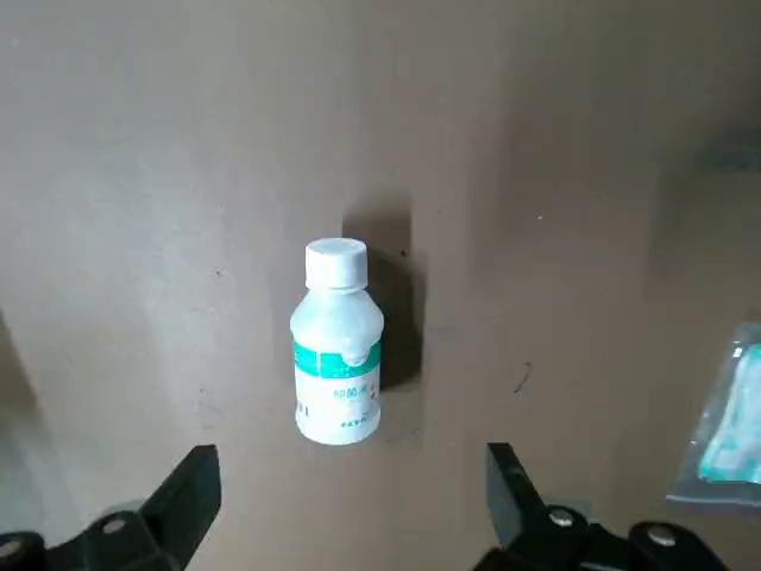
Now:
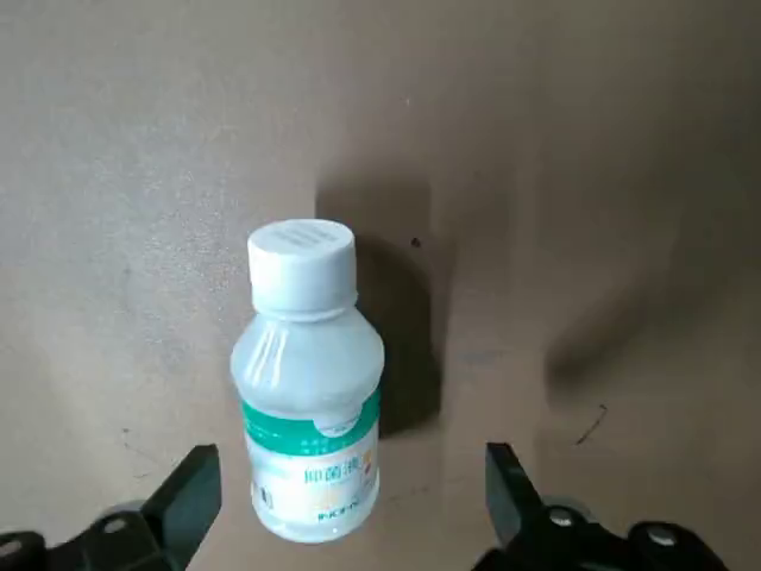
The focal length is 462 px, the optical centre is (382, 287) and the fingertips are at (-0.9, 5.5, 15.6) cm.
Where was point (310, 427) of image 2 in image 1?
[339, 359]
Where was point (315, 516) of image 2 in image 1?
[340, 424]
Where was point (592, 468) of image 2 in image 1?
[526, 411]
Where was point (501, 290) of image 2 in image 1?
[458, 285]
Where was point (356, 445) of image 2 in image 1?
[366, 375]
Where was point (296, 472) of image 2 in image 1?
[329, 390]
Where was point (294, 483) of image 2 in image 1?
[327, 398]
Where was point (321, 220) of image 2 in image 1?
[346, 238]
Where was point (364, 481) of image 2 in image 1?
[370, 404]
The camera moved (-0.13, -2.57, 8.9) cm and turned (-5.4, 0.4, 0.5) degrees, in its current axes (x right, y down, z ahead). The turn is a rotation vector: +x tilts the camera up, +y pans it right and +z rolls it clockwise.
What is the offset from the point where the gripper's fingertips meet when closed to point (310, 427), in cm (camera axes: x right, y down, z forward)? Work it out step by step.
In image 1: (339, 359)
Lens distortion: small
Corrected for the turn = (339, 359) rotated by (5.4, -0.4, -0.5) degrees = (337, 315)
Parallax in y = 315 - 427 = -112 px
Pixels from centre = 315 - 287 = 28 px
Depth = (focal length * move down - pixels from centre * move ahead) / parallax = (462 * (-2.57) - 28 * 8.9) / (-112) = (-1187.34 - 249.2) / (-112) = -1436.54 / (-112) = 12.8 cm
Right of the camera = (x - centre x) * depth / focal length = (310 - 382) * 12.8 / 462 = -2.0 cm
Down from the camera = (y - centre y) * depth / focal length = (427 - 287) * 12.8 / 462 = 3.9 cm
From the fingertips = (right, down, depth) - fingertips = (-2.0, 3.9, 12.8) - (-0.9, 5.5, 15.6) = (-1.1, -1.6, -2.8) cm
Is that point where the fingertips would close? no
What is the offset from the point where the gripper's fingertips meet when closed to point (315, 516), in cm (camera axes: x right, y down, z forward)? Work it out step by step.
In image 1: (340, 424)
Lens distortion: small
Corrected for the turn = (340, 424) rotated by (5.4, -0.4, -0.5) degrees = (339, 378)
Parallax in y = 378 - 516 = -138 px
Pixels from centre = 378 - 287 = 91 px
Depth = (focal length * move down - pixels from centre * move ahead) / parallax = (462 * (-2.57) - 91 * 8.9) / (-138) = (-1187.34 - 809.9) / (-138) = -1997.24 / (-138) = 14.5 cm
Right of the camera = (x - centre x) * depth / focal length = (315 - 382) * 14.5 / 462 = -2.1 cm
Down from the camera = (y - centre y) * depth / focal length = (516 - 287) * 14.5 / 462 = 7.2 cm
From the fingertips = (right, down, depth) - fingertips = (-2.1, 7.2, 14.5) - (-0.9, 5.5, 15.6) = (-1.2, 1.7, -1.1) cm
Is that point where the fingertips would close? maybe
